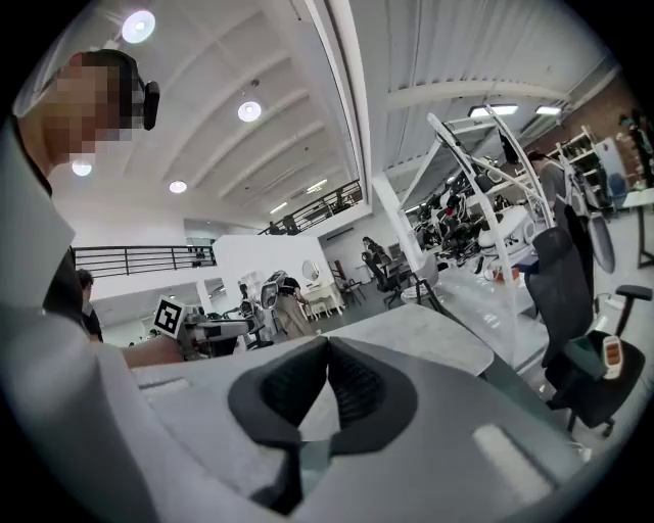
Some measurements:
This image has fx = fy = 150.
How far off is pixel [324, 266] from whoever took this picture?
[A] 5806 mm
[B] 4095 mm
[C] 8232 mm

[B] 4095 mm

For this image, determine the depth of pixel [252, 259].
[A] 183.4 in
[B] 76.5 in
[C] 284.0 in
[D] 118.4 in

[A] 183.4 in

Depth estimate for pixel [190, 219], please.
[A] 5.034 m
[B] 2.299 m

[A] 5.034 m

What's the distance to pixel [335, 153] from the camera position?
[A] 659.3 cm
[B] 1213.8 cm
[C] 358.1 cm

[A] 659.3 cm

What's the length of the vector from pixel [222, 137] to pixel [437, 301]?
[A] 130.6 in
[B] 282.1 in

[B] 282.1 in

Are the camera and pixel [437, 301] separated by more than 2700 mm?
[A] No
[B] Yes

[A] No

